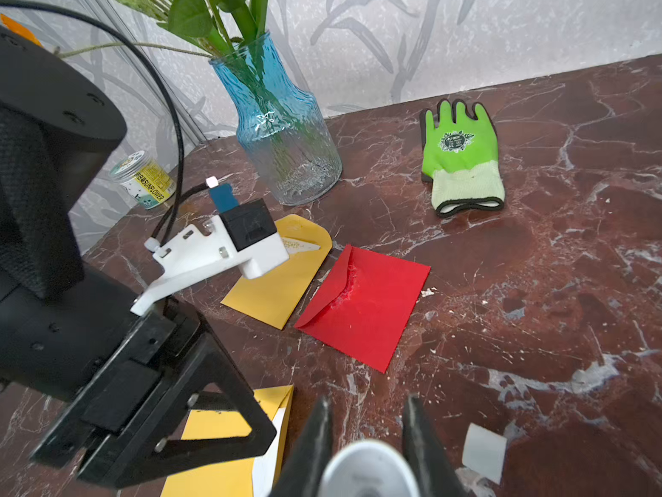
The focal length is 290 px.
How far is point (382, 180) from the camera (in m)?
0.422
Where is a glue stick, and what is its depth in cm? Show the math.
Position in the image: (366, 469)
Endpoints: (325, 468), (410, 468)
Apparent span = 410 − 325 = 85 px
True span ≈ 1.9 cm
Distance from the camera = focal length × true span ÷ apparent span = 290 × 1.9 ÷ 85 = 6.5 cm
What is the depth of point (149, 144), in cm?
74.1
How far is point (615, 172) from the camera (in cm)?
30.1
